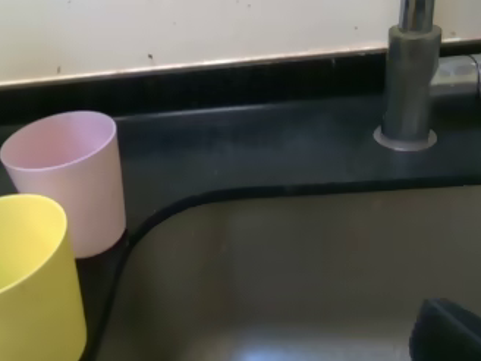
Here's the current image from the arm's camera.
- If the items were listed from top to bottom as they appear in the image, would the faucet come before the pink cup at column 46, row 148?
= yes
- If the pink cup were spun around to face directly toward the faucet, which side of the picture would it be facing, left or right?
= right
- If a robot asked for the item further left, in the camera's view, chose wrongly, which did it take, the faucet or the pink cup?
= the faucet
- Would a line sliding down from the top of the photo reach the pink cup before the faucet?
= no
